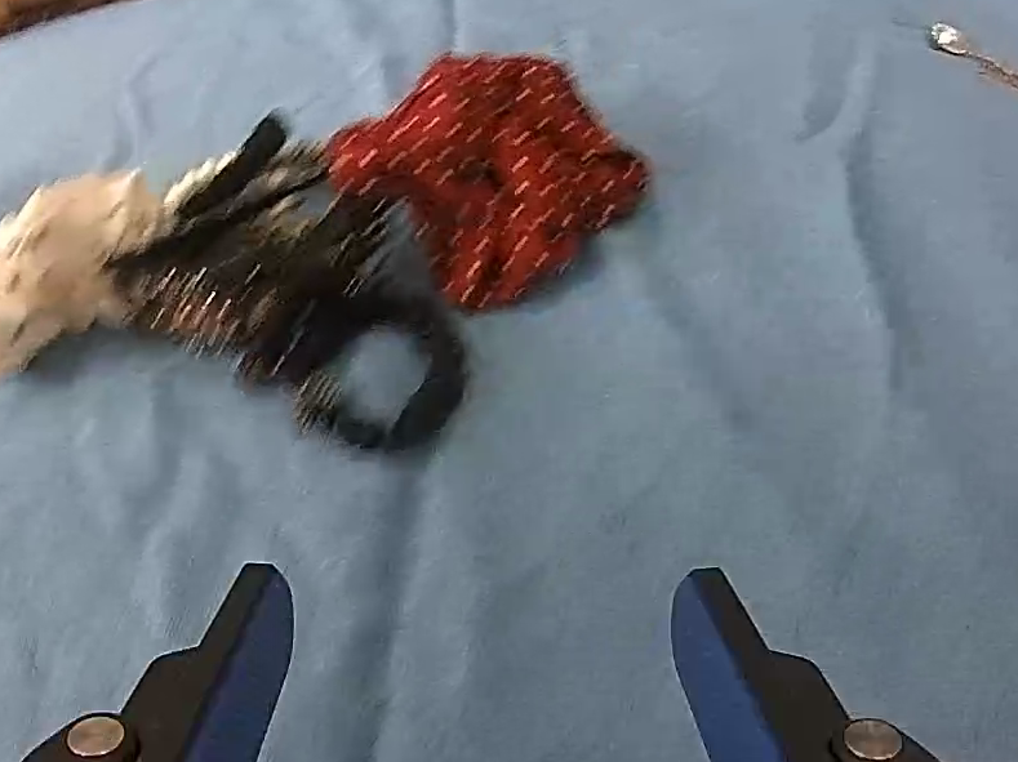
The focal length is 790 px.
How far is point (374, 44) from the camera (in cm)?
37.0
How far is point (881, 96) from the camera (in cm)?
29.0
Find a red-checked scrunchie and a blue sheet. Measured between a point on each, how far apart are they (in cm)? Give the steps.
Red-checked scrunchie: at (505, 172), depth ~ 23.9 cm
Blue sheet: at (948, 364), depth ~ 20.4 cm
Offset in the image plane ~ 14.3 cm
Depth offset = 23.9 - 20.4 = 3.5 cm
Straight-line distance = sqrt(offset in the image plane**2 + depth offset**2) = sqrt(14.3**2 + 3.5**2) = 14.7 cm
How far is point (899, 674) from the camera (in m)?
0.153
